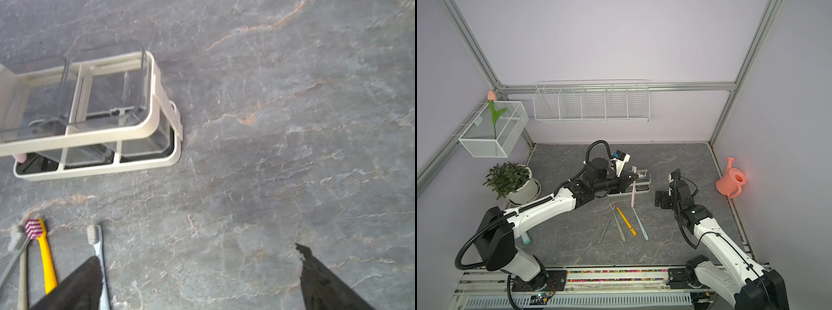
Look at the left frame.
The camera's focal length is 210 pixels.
the cream rectangular plastic toothbrush holder located at (82, 134) left/right of gripper	left
forward gap from the fingertips along the gripper's axis to the cream rectangular plastic toothbrush holder located at (82, 134)	10.4 centimeters
